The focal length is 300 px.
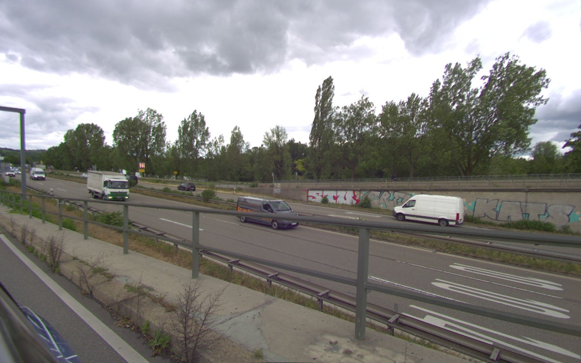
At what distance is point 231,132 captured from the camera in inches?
3130

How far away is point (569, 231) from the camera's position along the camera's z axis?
24411 millimetres

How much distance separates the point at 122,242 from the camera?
1570cm

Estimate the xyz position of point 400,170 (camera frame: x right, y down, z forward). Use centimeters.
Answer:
(2136, -187, 5619)

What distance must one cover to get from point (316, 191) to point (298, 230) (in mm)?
19882

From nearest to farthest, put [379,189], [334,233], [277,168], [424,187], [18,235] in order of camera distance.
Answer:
[18,235] → [334,233] → [379,189] → [424,187] → [277,168]

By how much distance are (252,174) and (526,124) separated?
57085mm

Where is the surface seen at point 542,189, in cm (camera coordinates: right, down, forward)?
(2162, 73, 2548)

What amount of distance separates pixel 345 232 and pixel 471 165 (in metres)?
31.4

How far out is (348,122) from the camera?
145ft

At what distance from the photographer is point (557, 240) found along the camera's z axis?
2179cm

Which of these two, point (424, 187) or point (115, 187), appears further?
point (424, 187)

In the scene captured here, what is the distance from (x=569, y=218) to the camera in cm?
2445

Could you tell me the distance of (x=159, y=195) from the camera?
132ft

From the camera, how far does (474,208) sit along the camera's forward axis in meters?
24.3

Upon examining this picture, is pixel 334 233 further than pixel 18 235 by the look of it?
Yes

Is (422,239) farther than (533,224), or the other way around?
(533,224)

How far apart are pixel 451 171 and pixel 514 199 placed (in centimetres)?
1914

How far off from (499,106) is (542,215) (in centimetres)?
1724

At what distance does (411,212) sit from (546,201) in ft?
35.3

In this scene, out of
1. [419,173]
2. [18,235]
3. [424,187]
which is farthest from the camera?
[419,173]

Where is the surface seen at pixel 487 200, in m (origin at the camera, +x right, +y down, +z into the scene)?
(18.78, 1.79, 28.19)

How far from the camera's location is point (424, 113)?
3614cm
